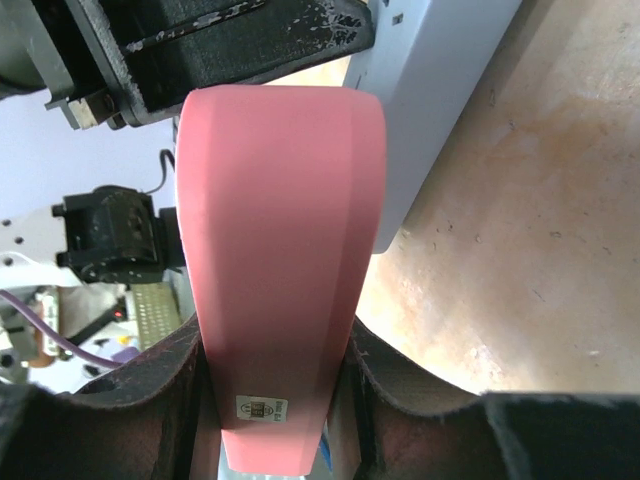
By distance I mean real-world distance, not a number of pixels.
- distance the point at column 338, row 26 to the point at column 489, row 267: 9.4 centimeters
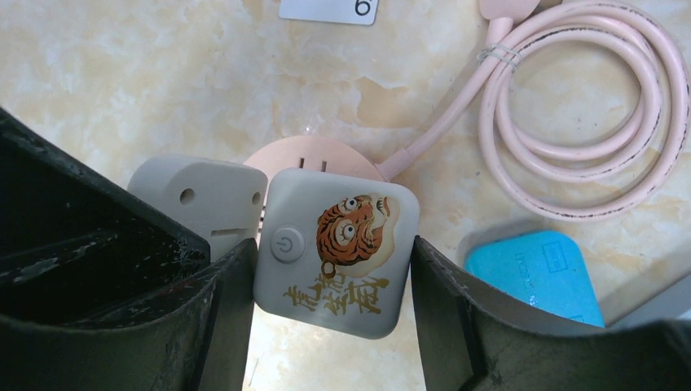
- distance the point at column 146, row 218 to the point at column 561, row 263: 18.2 centimeters
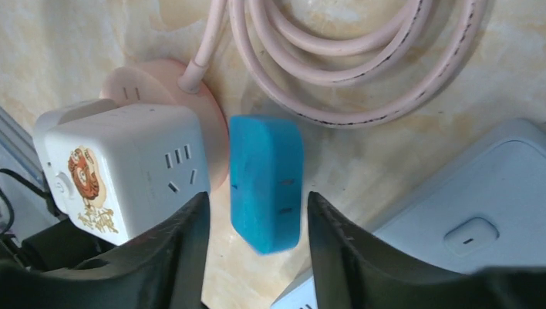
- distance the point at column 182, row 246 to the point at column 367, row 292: 5.1 centimeters
